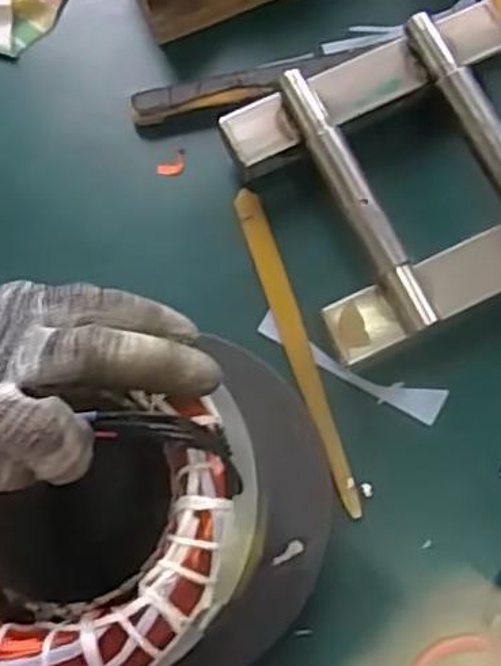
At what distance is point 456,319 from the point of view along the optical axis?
465 mm

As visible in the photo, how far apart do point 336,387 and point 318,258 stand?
99mm

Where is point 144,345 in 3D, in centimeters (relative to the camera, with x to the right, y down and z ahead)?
(-3.9, 0.4, 28.7)

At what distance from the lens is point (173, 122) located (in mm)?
522

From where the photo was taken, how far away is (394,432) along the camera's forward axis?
1.529 feet

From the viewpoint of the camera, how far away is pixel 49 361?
27.6 centimetres

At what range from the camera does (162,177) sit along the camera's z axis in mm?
520

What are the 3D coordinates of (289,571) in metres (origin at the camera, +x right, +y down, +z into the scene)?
(0.022, 0.131, 0.435)

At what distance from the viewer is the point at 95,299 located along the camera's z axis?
11.88 inches

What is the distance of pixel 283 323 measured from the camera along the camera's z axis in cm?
48.4

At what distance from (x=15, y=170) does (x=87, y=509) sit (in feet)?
0.780

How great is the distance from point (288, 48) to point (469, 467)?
31.1cm

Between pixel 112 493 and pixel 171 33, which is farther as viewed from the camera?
pixel 171 33

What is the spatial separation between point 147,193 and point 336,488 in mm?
232

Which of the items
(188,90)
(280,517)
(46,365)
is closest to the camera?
(46,365)

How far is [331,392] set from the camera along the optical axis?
475mm

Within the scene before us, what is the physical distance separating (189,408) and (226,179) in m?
0.252

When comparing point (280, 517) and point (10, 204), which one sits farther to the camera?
point (10, 204)

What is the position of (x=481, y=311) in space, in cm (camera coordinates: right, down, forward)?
(14.0, -1.3, 46.4)

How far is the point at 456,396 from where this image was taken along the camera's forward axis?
464 millimetres

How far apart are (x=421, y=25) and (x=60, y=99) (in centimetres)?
25.4

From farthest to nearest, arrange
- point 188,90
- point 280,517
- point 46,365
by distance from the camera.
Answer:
point 188,90
point 280,517
point 46,365

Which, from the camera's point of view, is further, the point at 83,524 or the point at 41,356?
the point at 83,524
